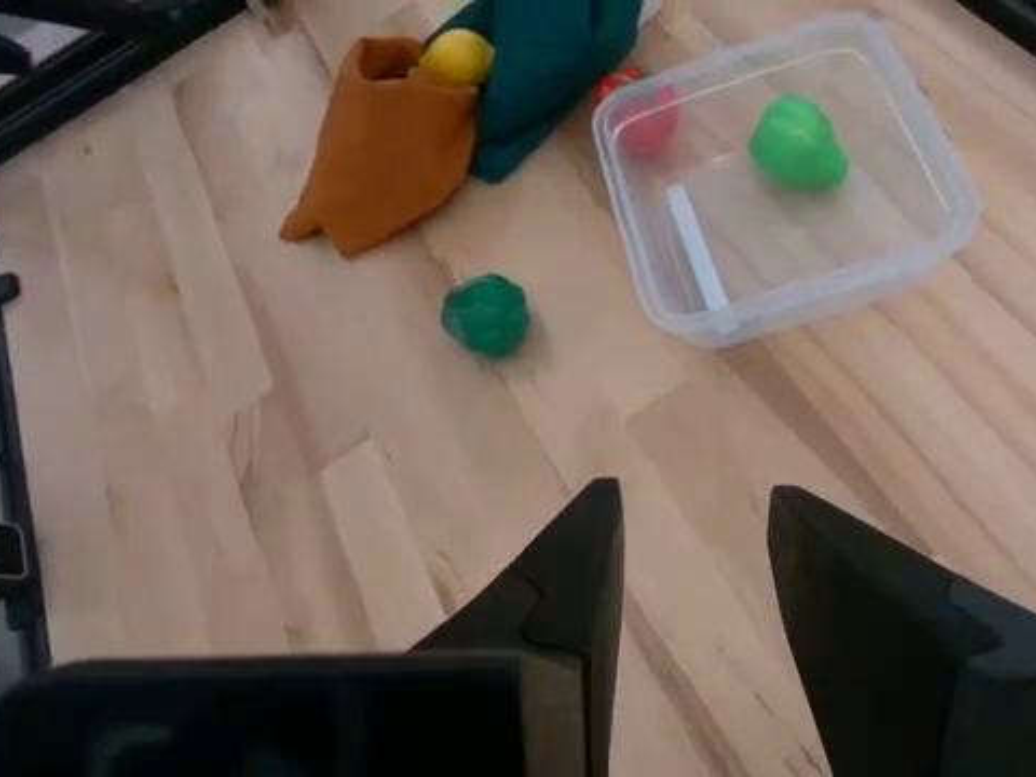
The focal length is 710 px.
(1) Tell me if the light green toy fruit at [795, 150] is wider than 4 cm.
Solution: Yes
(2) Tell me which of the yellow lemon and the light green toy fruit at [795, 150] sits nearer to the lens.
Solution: light green toy fruit
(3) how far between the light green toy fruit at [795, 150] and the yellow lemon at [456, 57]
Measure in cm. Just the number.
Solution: 26.8
